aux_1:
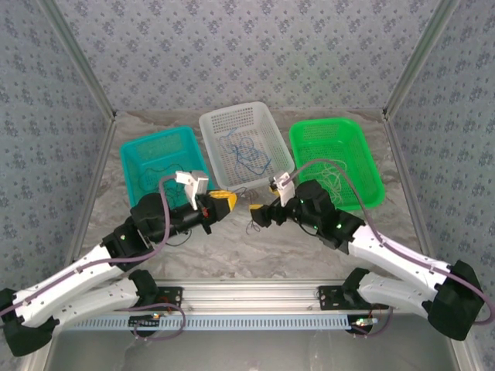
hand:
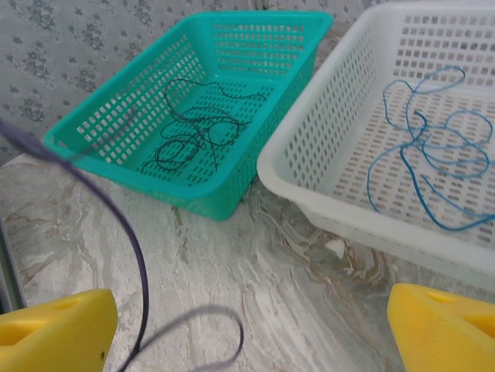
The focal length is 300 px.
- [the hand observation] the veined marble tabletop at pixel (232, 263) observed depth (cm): 32.4
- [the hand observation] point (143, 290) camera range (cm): 32.5
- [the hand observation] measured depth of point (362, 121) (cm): 40.7
